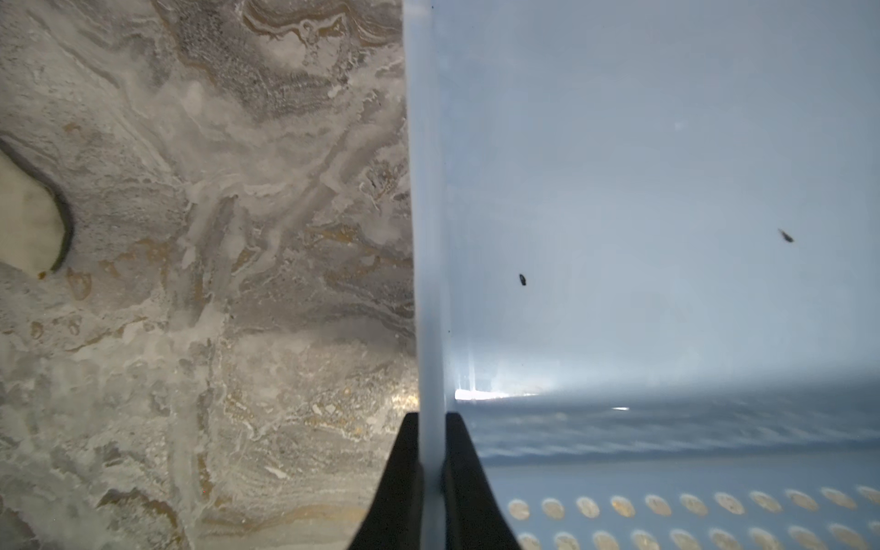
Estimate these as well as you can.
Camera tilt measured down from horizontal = 84 deg
